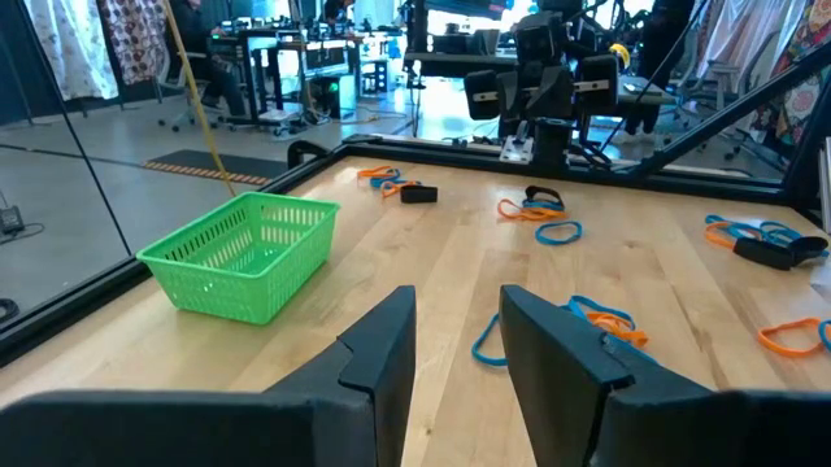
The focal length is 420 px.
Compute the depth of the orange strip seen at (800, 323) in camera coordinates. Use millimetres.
365 millimetres
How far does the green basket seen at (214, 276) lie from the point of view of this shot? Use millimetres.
312 millimetres
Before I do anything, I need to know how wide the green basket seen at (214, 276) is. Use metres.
0.160 metres
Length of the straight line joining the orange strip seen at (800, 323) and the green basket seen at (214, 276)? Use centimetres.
49.1 centimetres
